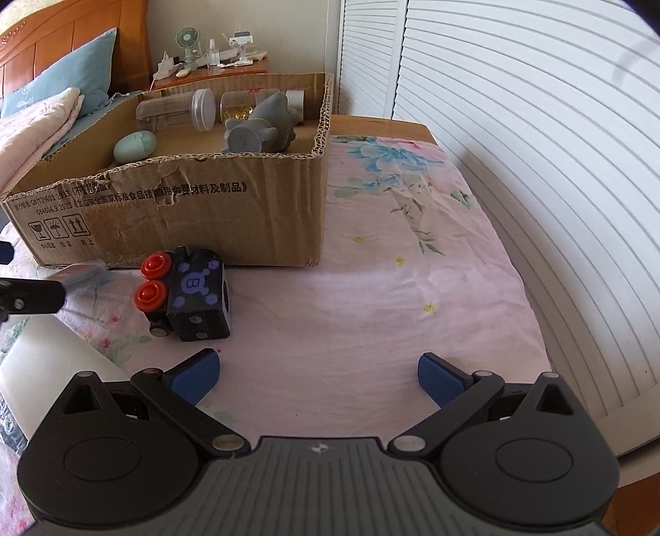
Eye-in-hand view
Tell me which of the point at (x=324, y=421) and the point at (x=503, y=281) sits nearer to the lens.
The point at (x=324, y=421).
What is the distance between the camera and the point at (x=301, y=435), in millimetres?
Approx. 127 millimeters.
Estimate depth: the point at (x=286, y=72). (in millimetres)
Approx. 1206 millimeters.
